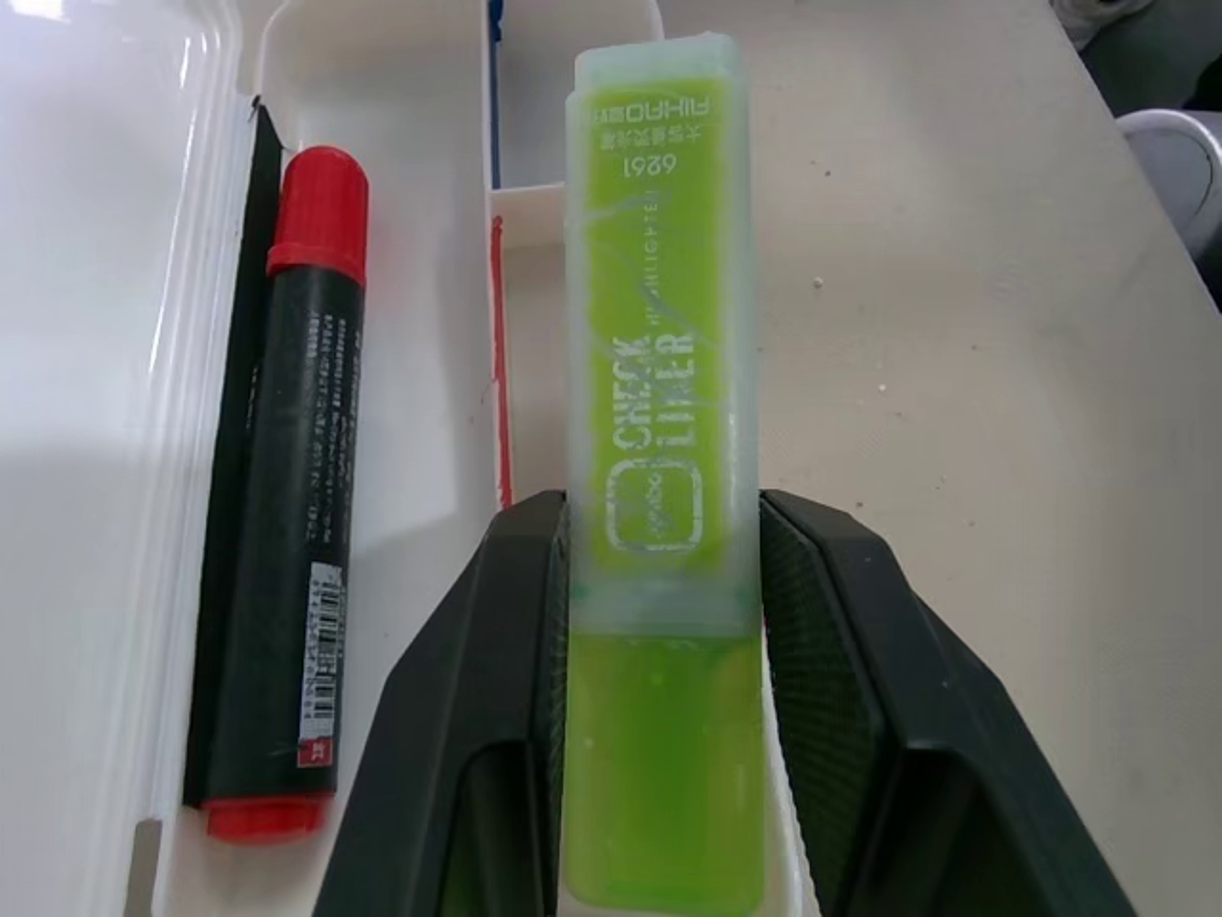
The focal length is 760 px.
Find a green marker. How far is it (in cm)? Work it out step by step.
Position in the image: (663, 768)
Edge pixels: (569, 474), (756, 475)
Size in pixels = √((756 − 569)² + (475 − 474)²) = 187 px
Real size ≈ 2.4 cm
Distance from the camera = focal length × real size / size in pixels = 760 × 2.4 / 187 = 9.8 cm
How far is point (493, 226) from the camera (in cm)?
14.2
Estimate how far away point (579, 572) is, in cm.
9.6
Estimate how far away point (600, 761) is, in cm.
9.5
